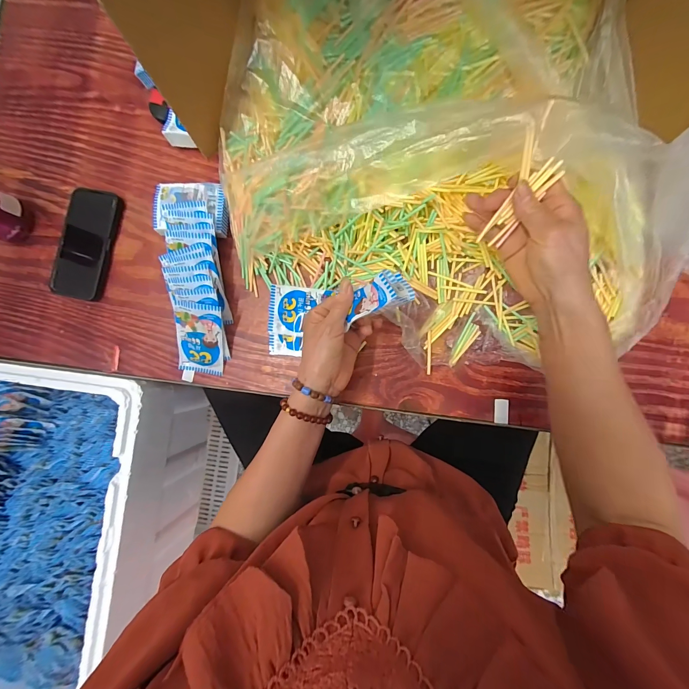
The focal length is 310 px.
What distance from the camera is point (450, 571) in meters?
0.22

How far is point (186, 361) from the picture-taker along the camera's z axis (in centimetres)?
45.3

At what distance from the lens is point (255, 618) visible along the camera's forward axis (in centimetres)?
19.8

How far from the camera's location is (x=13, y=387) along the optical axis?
517 mm

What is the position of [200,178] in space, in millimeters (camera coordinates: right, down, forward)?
(-220, -254, 479)

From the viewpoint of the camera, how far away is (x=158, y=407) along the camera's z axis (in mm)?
498

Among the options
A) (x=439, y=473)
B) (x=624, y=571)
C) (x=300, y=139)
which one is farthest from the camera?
(x=439, y=473)

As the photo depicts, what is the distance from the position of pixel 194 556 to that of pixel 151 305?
35.3cm

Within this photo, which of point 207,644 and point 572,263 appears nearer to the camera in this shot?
point 207,644

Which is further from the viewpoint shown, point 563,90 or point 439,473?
point 439,473

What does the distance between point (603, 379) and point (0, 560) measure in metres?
0.98

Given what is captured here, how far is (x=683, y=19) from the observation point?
0.27 meters

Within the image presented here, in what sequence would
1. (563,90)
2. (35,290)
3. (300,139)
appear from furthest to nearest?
(35,290)
(300,139)
(563,90)

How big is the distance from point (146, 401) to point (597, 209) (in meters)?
0.66

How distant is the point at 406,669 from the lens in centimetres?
17.8

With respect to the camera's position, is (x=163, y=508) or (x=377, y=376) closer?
(x=377, y=376)

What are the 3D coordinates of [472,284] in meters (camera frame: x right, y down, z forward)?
(0.172, -0.080, 0.420)

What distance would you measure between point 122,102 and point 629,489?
32.53 inches

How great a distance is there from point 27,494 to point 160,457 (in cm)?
29.5

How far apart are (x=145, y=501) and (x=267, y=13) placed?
0.68 m

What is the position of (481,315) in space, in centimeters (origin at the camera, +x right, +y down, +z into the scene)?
(18.1, -3.8, 41.3)

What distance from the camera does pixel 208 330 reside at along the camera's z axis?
43.1 centimetres

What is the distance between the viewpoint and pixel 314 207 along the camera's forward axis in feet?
1.31
